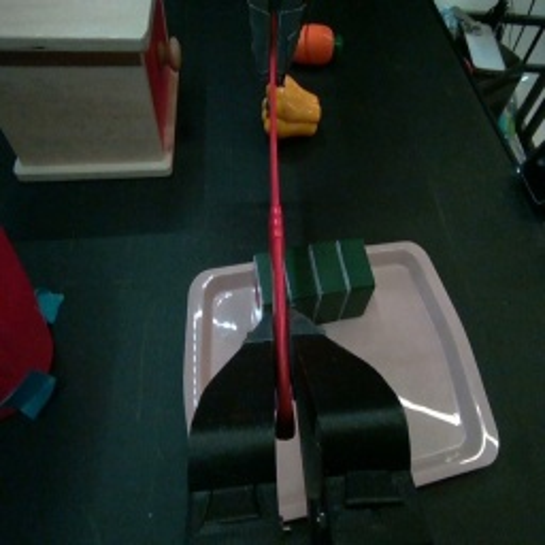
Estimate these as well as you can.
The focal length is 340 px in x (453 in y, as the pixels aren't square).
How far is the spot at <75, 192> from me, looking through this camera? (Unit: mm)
322 millimeters

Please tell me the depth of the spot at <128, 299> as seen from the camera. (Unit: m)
0.279 meters

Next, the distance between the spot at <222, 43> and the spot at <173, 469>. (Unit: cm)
38.7 centimeters

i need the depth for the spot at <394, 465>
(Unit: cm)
7.2 centimeters

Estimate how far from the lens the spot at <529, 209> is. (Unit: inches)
13.7 inches

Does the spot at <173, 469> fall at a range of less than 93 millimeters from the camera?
no

